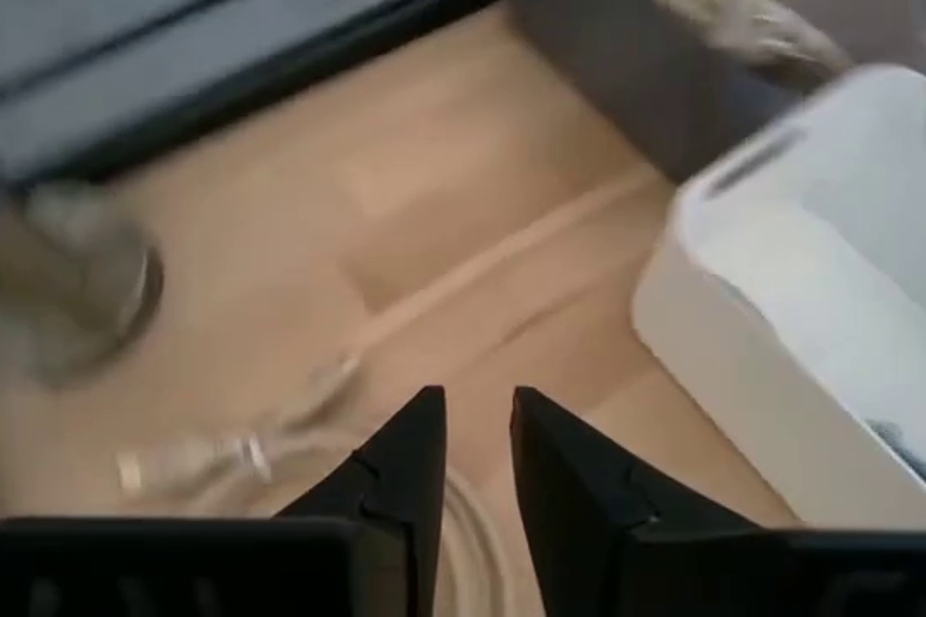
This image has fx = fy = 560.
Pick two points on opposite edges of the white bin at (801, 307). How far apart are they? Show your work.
Physical span ≈ 17.1 cm
Opposite edges: (799, 108), (799, 516)
Span in the image = 516 - 108 = 408 px
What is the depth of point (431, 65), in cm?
34.4
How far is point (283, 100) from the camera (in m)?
0.331
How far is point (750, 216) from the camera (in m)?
0.289
